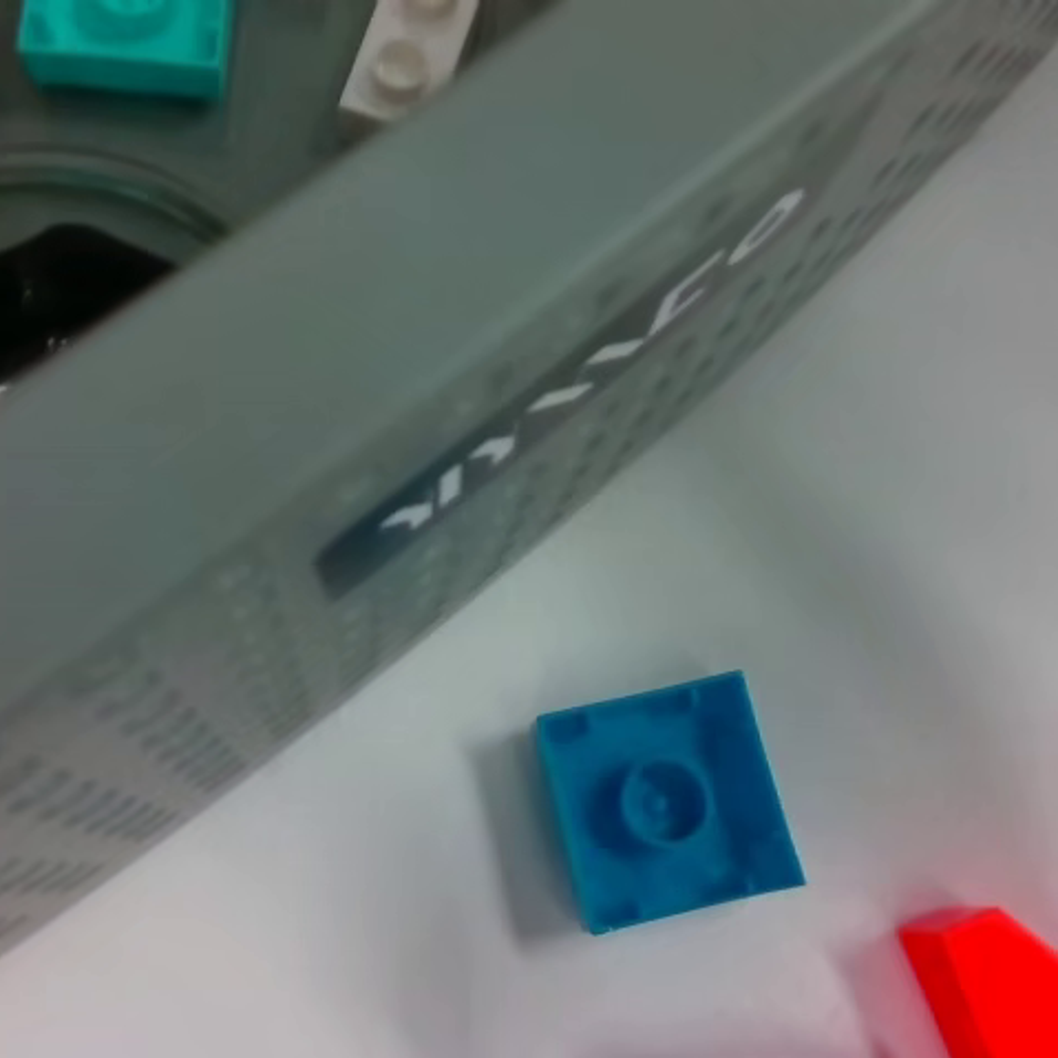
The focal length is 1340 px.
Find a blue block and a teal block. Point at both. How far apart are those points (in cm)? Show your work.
Blue block: pixel (672, 798), depth ≈ 19.5 cm
Teal block: pixel (122, 38), depth ≈ 21.5 cm
Difference across the image ≈ 14.3 cm
Depth difference = 21.5 − 19.5 = 2.0 cm
Total distance = √(difference across the image² + depth difference²) = √(14.3² + 2.0²) = 14.4 cm
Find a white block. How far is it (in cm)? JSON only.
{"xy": [420, 47], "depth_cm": 21.5}
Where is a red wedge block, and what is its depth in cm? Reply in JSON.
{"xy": [1017, 995], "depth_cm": 18.5}
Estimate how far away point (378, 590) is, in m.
0.131
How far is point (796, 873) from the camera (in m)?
0.189
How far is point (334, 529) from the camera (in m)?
0.095
